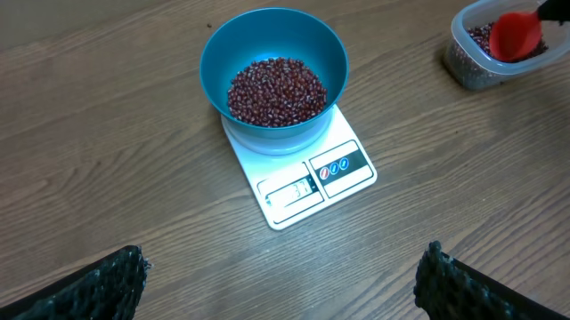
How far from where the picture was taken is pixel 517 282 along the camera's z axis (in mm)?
339

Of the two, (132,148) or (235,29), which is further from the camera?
(132,148)

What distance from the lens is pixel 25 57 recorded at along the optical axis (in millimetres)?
458

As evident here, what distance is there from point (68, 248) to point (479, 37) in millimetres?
640

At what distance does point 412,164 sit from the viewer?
392 mm

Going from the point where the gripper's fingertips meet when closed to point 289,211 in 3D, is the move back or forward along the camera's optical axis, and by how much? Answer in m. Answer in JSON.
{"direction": "forward", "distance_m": 0.257}

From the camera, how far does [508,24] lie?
40.0cm

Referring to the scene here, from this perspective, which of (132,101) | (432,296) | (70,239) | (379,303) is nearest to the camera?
(432,296)

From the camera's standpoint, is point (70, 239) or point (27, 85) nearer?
point (70, 239)

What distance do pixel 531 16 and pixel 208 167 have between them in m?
0.467

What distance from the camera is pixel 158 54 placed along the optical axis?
0.460 m

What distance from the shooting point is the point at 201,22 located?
1.594ft

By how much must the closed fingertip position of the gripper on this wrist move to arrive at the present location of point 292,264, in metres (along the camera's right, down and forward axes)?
(0.009, 0.090, 0.249)

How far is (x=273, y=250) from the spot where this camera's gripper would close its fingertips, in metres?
0.266

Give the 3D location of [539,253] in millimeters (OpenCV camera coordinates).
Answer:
(310, 114, 351)

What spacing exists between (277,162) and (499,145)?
0.313 m

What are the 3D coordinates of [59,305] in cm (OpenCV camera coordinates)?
(-4.9, 3.1, 6.2)

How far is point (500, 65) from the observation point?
0.364m

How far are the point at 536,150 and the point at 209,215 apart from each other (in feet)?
1.496

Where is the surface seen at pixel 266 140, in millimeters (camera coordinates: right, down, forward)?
(-23, -24, 343)

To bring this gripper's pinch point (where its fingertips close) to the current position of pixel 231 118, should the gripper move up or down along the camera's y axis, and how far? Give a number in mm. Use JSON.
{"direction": "up", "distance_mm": 78}

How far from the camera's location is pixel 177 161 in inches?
15.46

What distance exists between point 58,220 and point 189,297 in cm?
19.8

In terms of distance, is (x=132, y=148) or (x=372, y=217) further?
(x=132, y=148)

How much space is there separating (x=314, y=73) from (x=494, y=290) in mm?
355

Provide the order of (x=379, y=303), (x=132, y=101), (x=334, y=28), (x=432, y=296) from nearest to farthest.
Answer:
(x=432, y=296), (x=379, y=303), (x=132, y=101), (x=334, y=28)

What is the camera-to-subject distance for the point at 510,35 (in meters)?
0.401
